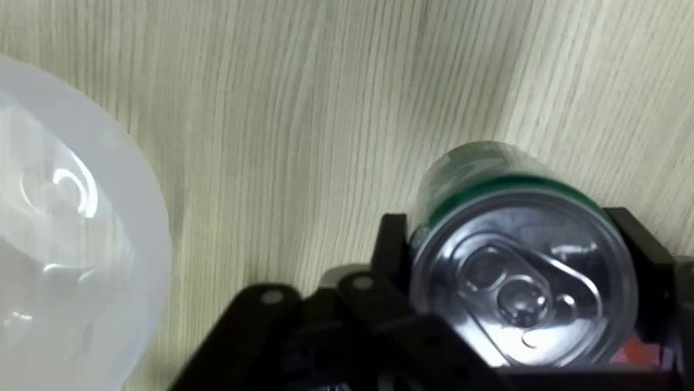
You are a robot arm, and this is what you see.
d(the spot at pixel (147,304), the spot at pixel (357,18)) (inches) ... 7
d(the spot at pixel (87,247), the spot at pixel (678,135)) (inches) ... 14
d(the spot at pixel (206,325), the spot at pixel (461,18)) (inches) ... 10
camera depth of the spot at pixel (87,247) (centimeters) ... 36
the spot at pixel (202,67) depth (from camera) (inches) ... 12
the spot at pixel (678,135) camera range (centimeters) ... 28
